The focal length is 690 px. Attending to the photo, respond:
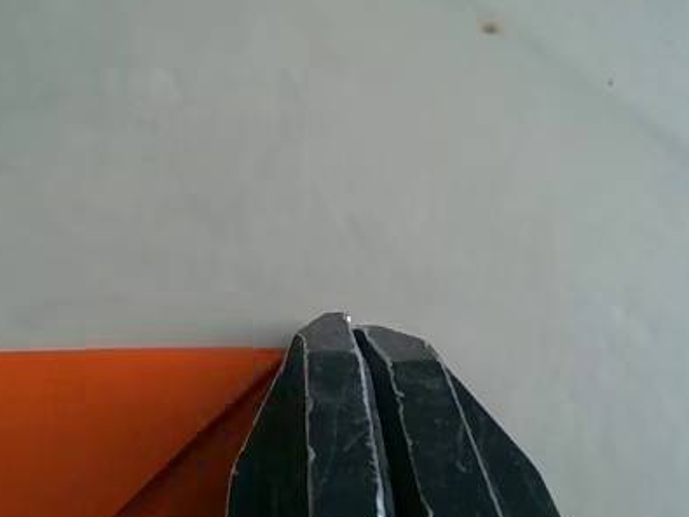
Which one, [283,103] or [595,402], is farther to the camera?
[283,103]

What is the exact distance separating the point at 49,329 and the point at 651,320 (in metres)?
0.100

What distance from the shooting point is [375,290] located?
0.372ft

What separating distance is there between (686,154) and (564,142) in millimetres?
27

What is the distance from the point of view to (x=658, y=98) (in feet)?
0.491

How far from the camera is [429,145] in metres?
0.131

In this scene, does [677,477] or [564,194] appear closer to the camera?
[677,477]

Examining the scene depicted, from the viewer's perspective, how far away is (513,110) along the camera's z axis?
0.459 ft

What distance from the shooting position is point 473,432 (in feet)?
0.228

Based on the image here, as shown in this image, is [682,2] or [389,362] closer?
[389,362]

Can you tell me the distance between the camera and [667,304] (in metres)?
0.122

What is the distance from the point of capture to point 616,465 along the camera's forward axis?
104 millimetres

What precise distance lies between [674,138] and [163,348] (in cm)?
11.2

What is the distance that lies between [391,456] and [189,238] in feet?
0.205

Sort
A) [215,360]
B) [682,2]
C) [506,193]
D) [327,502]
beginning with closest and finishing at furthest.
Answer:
[327,502], [215,360], [506,193], [682,2]

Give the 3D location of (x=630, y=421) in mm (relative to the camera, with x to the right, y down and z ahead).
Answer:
(45, 26, 108)

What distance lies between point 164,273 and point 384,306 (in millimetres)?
37

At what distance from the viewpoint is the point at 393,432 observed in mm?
68

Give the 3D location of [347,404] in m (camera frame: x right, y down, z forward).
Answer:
(0.000, 0.015, 0.071)

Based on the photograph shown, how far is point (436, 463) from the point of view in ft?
0.211

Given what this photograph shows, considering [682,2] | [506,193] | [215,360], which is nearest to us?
[215,360]

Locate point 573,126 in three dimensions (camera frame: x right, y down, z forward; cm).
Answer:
(4.6, -2.7, 14.1)
